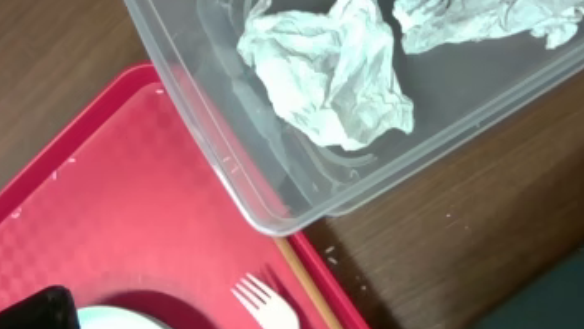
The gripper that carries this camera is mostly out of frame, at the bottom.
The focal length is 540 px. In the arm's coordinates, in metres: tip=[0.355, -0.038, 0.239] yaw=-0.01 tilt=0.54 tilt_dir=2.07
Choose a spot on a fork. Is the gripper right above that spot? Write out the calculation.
Fork: pixel (267, 306)
Where the gripper would land: (448, 190)
Error right in the image: about -0.120 m
Error up in the image: about -0.082 m
Image right, in the arm's axes = (cos(yaw), sin(yaw)) = (cos(-0.01), sin(-0.01)) = (1.000, -0.010)
Image up, in the arm's axes = (-sin(yaw), cos(yaw)) = (0.010, 1.000)
Move = error right * image right + error up * image up = -0.120 * (1.000, -0.010) + (-0.082) * (0.010, 1.000) = (-0.121, -0.081) m
New position = tip + move = (0.355, -0.038) + (-0.121, -0.081) = (0.234, -0.119) m
Length of the move = sqrt((-0.121)^2 + (-0.081)^2) = 0.146 m
Lined up (within 0.02 m)? 0.146 >= 0.02, so no
